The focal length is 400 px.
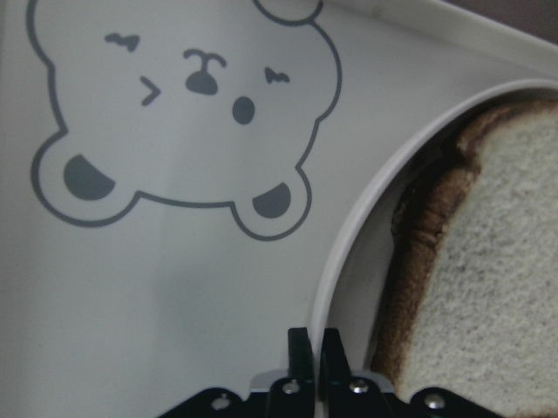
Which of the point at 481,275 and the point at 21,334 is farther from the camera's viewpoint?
the point at 481,275

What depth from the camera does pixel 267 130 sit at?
6.46 inches

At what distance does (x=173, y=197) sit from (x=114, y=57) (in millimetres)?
53

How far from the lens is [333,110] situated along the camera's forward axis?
0.568 ft

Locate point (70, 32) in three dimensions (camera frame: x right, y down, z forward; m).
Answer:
(-0.071, -0.059, 0.135)

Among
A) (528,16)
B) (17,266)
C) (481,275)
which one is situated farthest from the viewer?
(528,16)

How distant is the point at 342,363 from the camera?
5.11 inches

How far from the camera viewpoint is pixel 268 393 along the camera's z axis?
11.3cm

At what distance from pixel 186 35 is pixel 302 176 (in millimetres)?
71

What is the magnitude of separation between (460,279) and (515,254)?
26 millimetres

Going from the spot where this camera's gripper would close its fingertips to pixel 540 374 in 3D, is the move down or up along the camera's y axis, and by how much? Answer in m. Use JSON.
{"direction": "down", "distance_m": 0.020}

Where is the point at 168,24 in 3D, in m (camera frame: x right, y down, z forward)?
(-0.041, -0.066, 0.145)

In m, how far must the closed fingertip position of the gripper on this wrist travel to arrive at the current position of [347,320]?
0.030

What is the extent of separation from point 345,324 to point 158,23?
0.477 feet

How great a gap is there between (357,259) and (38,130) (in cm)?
13.7

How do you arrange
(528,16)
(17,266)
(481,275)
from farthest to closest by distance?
(528,16) > (481,275) > (17,266)

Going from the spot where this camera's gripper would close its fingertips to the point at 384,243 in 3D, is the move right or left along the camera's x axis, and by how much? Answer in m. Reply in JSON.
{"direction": "right", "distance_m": 0.035}

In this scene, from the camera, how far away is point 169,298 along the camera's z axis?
0.160 m

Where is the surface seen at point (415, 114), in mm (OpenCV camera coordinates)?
(62, -44, 188)

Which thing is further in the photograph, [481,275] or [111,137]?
[481,275]

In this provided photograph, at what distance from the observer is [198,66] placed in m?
0.151

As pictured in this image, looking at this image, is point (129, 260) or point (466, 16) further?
point (466, 16)

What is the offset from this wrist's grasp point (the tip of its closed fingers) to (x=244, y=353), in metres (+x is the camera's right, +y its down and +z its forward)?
(-0.029, 0.005, 0.015)

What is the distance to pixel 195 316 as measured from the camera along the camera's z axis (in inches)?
6.52

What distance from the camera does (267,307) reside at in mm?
176

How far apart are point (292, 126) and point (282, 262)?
58 millimetres

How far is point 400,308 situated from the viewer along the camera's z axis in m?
0.177
